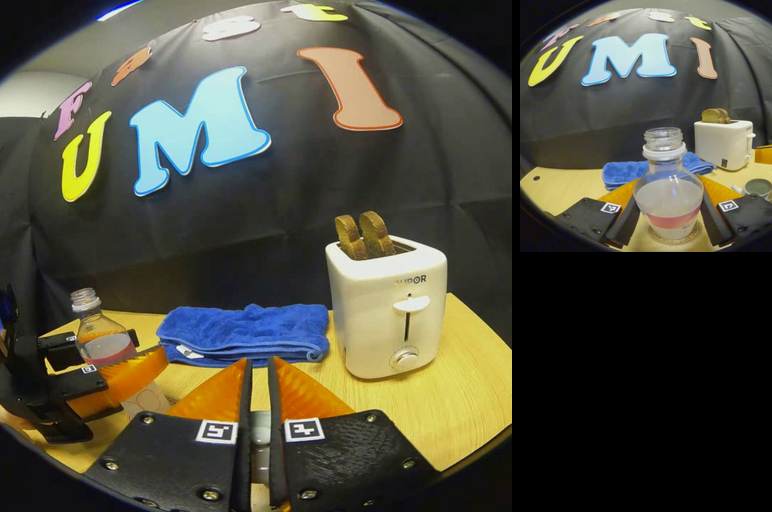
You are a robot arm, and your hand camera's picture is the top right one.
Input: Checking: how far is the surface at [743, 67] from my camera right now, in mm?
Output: 428 millimetres
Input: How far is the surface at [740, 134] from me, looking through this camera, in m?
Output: 0.239 metres
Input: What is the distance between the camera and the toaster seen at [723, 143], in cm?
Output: 28.5 centimetres
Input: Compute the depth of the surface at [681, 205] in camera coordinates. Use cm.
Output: 5.9 centimetres
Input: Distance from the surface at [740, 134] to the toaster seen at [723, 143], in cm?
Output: 6.5 centimetres
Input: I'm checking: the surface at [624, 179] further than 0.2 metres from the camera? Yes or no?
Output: yes
